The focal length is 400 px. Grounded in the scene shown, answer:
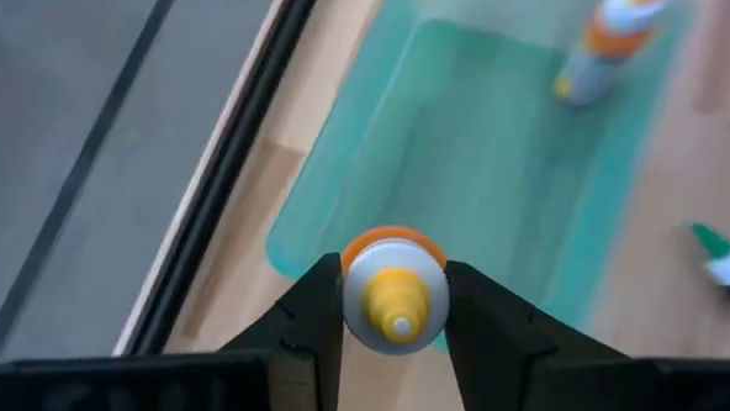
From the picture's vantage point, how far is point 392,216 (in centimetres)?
30.4

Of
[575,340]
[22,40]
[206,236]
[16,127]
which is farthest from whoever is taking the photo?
[22,40]

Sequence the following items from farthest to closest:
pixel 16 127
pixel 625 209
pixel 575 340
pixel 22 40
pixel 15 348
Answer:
1. pixel 22 40
2. pixel 16 127
3. pixel 15 348
4. pixel 625 209
5. pixel 575 340

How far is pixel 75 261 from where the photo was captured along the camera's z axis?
1.35 metres

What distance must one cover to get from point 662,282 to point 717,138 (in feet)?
0.36

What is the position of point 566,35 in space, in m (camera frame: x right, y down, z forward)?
(0.158, -0.134, 0.312)

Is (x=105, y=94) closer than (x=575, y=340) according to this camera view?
No

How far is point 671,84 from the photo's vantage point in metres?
0.29

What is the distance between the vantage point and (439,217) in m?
0.30

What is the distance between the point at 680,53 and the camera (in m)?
0.29

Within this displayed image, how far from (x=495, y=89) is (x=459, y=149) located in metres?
0.06

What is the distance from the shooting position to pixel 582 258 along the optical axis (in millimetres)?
274

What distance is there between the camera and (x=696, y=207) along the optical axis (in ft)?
0.88

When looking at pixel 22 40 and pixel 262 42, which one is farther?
pixel 22 40

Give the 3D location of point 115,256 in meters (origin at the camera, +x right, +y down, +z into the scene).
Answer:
(-0.840, 0.170, 1.323)

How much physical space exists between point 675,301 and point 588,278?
5.2cm

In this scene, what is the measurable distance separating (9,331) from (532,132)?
1.77 m

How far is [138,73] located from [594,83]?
1.63 m

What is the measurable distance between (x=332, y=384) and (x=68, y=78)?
1.96 metres

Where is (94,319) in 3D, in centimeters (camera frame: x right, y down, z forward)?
(-89.1, 37.3, 129.1)

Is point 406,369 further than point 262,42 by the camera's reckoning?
No

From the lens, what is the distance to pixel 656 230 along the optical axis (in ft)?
0.88

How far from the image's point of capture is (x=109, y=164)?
1.41 m
